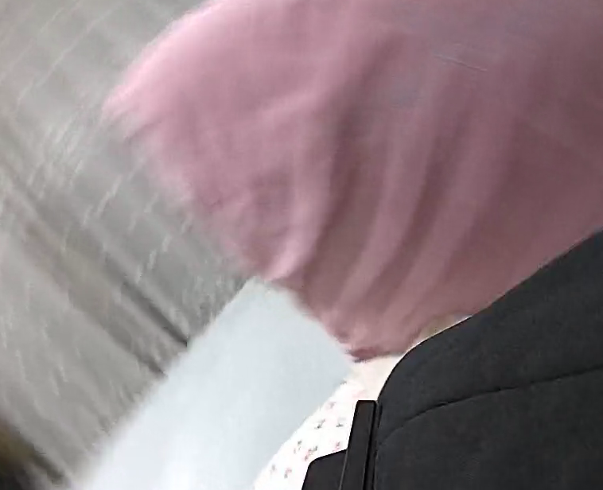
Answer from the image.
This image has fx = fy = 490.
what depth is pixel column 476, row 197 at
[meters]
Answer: approx. 0.33 metres
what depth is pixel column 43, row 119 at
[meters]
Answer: approx. 2.19 metres
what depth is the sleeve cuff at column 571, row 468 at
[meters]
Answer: approx. 0.06 metres
